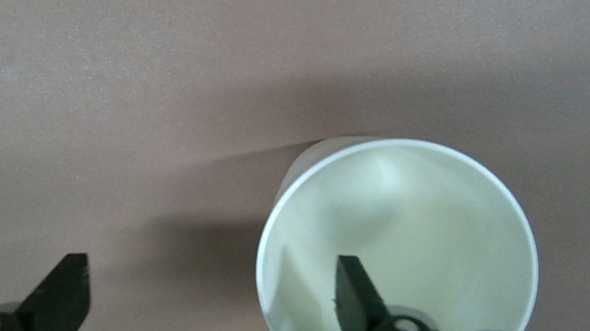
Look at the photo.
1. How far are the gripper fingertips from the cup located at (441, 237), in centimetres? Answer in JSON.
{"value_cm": 9.1}
